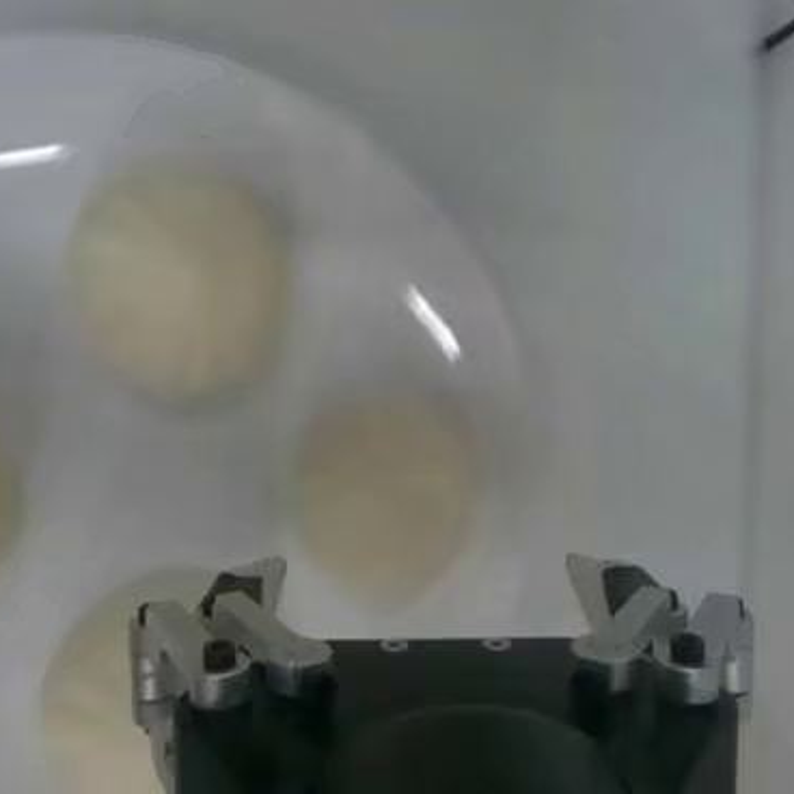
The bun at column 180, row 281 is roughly 8.6 centimeters across.
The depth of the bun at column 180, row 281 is 28.3 centimeters.
